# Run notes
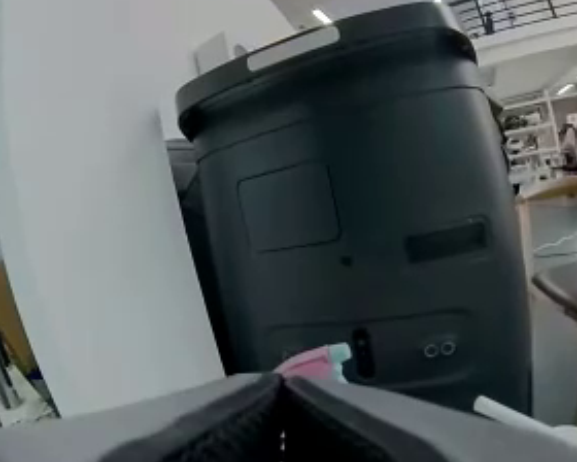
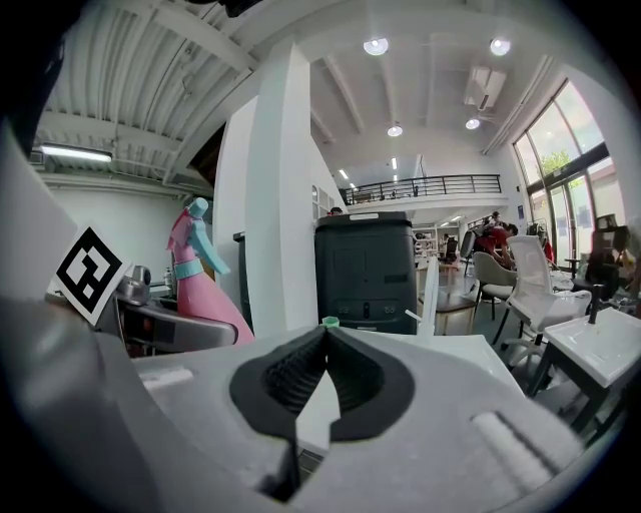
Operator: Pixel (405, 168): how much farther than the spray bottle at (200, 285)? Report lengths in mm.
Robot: 5107
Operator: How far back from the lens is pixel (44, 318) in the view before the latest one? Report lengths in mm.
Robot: 306
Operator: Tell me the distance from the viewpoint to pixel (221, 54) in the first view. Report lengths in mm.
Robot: 1728
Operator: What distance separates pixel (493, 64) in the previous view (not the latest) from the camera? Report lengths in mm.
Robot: 4093
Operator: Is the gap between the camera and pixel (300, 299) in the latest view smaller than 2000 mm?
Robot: Yes
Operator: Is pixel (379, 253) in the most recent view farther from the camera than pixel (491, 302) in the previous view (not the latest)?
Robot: Yes
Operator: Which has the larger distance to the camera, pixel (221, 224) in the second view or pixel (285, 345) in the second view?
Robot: pixel (221, 224) in the second view
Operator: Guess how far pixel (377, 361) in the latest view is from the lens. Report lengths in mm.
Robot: 60
